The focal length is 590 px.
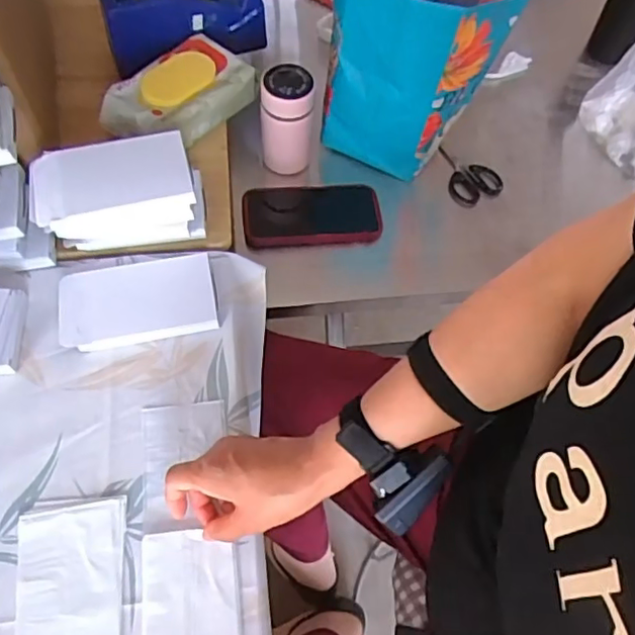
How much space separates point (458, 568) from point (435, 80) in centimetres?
50.1

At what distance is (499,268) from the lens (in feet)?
2.463

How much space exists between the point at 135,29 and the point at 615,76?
649 mm

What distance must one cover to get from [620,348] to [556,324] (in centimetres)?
12.7

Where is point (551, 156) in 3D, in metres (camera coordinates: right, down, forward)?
(0.337, -0.233, 0.850)

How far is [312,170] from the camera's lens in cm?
80.2

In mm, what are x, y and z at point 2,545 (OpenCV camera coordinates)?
(-271, 196, 519)

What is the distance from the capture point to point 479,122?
0.856 m

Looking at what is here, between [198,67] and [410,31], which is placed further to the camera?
[198,67]

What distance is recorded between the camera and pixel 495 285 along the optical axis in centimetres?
40.6

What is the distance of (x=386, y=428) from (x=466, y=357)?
0.079 m

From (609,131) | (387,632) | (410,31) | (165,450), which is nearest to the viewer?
(165,450)

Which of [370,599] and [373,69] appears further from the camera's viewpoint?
[370,599]

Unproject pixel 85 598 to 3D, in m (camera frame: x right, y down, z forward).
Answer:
(-0.193, 0.232, 0.501)

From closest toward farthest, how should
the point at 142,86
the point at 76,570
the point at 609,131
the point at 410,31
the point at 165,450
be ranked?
the point at 76,570, the point at 165,450, the point at 410,31, the point at 142,86, the point at 609,131

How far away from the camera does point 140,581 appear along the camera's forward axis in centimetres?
51.3

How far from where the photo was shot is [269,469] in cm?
46.4

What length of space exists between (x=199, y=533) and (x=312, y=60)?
29.54 inches

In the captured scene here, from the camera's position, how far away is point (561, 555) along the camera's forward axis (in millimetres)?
285

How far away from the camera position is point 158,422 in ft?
1.897

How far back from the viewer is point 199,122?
723 mm

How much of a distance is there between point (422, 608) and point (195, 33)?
0.731m

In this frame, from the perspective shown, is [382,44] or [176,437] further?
[382,44]
